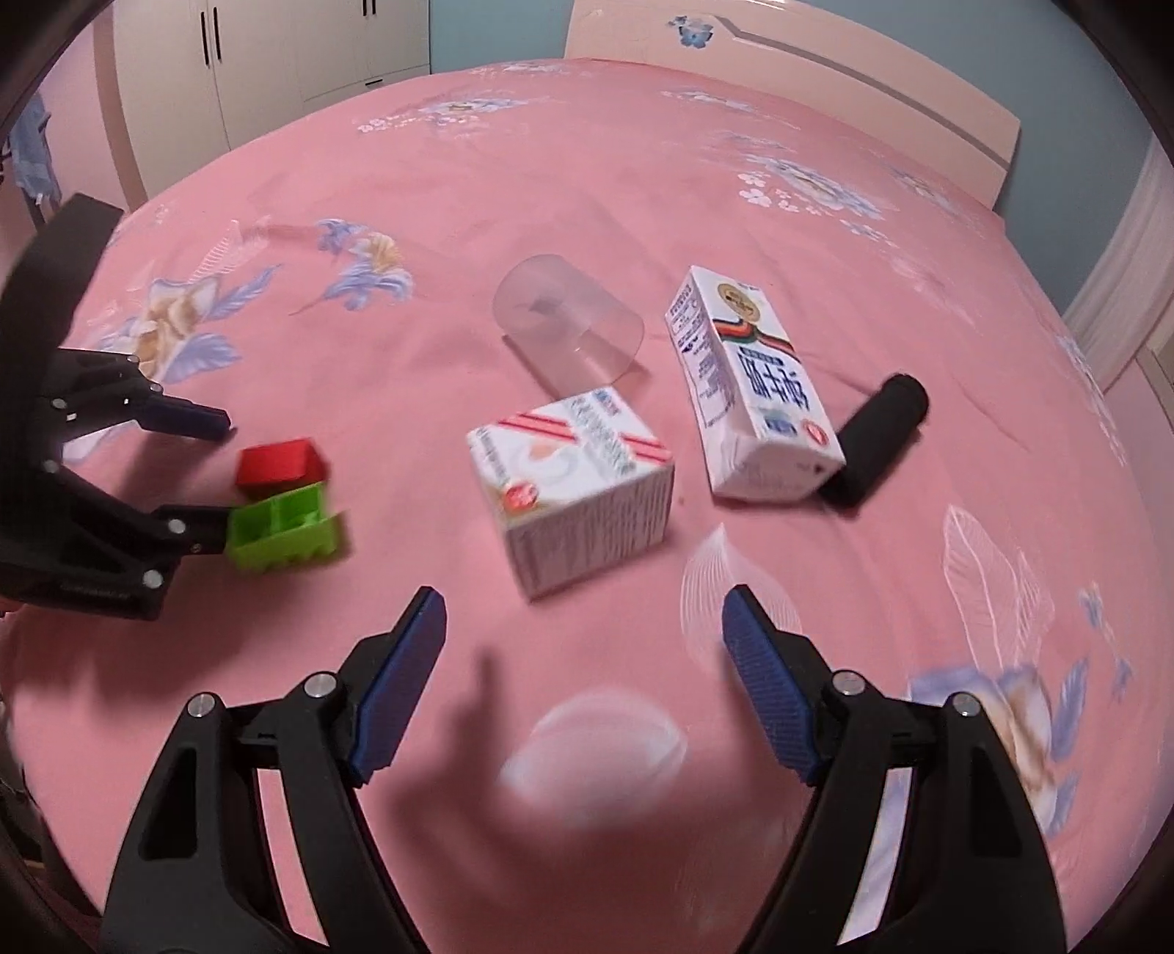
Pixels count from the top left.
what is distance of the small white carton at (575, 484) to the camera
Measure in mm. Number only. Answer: 128
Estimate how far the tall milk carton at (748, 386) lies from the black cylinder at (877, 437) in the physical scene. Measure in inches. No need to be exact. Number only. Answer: 3
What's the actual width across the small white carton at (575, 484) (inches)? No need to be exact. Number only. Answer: 2
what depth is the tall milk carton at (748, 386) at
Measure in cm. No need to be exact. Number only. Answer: 17
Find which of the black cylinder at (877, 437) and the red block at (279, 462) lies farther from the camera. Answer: black cylinder
